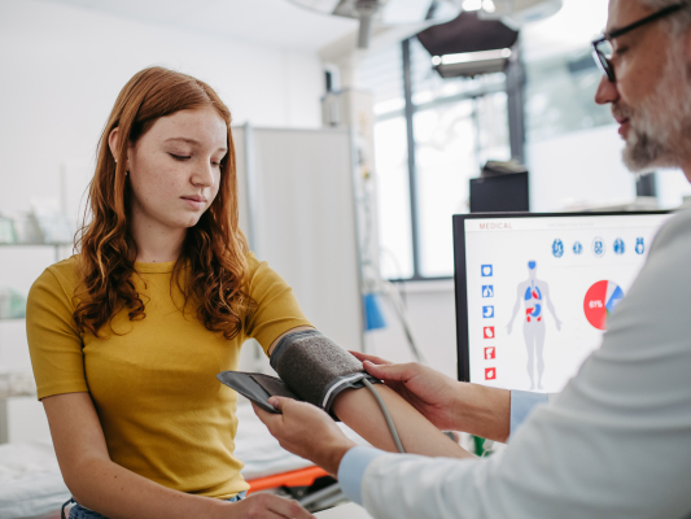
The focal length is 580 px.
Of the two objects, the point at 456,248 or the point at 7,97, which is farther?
the point at 7,97

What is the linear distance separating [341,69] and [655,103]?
2799 millimetres

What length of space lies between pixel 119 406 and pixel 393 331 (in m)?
3.96

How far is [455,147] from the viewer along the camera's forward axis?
4.62 m

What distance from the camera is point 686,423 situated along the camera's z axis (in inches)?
19.9

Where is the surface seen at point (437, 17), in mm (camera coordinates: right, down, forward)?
(254, -667, 1589)

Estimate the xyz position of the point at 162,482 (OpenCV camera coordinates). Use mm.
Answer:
(-325, 396, 1023)

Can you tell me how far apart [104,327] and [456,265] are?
70 centimetres

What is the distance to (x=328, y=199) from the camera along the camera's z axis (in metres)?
3.25

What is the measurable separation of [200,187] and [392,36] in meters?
2.95

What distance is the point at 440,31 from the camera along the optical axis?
2058 mm

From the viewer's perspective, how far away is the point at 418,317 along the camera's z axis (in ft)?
15.4

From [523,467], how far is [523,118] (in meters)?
4.07

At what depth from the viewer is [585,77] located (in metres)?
3.87

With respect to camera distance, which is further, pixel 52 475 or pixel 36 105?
pixel 36 105

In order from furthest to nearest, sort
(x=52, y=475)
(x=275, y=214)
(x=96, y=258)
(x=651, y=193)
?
1. (x=651, y=193)
2. (x=275, y=214)
3. (x=52, y=475)
4. (x=96, y=258)

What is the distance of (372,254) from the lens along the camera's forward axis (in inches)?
146

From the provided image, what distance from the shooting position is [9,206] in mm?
3587

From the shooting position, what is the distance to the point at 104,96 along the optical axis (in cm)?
398

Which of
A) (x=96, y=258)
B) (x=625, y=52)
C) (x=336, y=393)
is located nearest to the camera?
(x=625, y=52)

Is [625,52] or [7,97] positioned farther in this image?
[7,97]

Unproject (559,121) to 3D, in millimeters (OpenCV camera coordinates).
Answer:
(1511, -975, 4072)

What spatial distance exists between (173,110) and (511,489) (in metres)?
0.88
